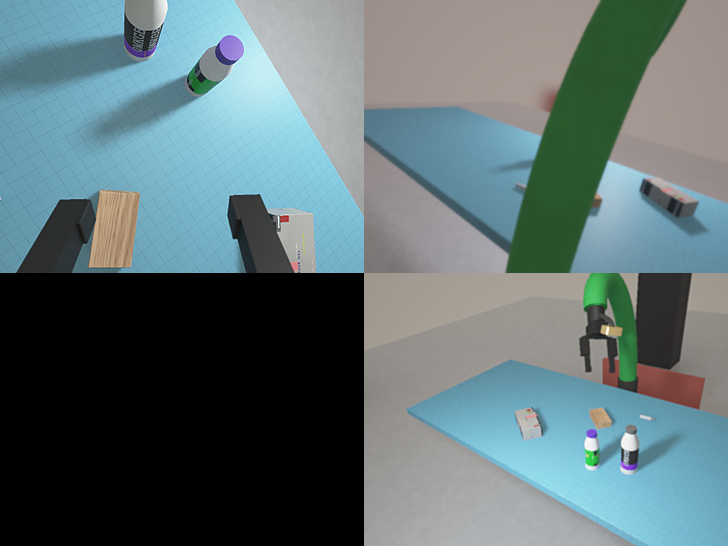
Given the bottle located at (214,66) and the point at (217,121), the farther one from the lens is the point at (217,121).
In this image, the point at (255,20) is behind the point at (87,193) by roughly 0.987 metres.
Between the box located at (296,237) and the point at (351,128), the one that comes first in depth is the box located at (296,237).
